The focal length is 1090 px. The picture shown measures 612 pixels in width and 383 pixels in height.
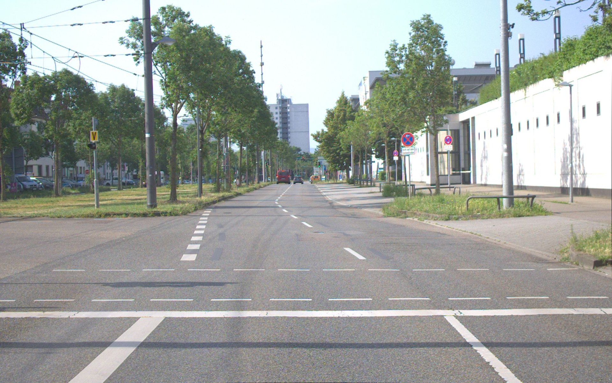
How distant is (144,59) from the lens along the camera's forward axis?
48.0 meters

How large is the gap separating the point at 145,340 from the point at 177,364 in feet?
4.20

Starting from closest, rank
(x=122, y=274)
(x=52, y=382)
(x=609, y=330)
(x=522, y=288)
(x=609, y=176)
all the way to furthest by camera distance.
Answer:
(x=52, y=382), (x=609, y=330), (x=522, y=288), (x=122, y=274), (x=609, y=176)

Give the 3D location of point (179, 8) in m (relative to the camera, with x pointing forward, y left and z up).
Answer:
(49.90, 5.70, 8.11)

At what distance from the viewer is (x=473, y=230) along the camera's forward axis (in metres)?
29.1

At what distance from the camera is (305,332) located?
1052 centimetres

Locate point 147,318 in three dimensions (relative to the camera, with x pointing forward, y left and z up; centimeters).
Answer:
(1157, 166, -138)

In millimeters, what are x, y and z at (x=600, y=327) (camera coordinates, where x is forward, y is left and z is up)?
(10790, -2929, -1373)

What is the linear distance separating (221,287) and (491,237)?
13.0 meters

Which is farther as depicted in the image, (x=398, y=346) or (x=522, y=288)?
(x=522, y=288)

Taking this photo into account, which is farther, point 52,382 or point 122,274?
point 122,274

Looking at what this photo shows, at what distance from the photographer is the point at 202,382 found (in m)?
8.04

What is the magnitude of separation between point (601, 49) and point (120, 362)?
4068 centimetres

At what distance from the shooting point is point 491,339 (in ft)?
33.1

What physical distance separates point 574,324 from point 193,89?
3907 centimetres

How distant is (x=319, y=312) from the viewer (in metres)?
12.1

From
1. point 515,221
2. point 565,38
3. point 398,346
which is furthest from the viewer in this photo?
point 565,38

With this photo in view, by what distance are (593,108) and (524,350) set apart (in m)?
40.2

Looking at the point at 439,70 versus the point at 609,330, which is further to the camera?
the point at 439,70

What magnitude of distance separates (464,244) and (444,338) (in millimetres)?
14136

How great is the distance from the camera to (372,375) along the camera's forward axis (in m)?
8.40

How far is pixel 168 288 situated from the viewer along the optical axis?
14.6 metres

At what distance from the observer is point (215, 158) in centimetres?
6212
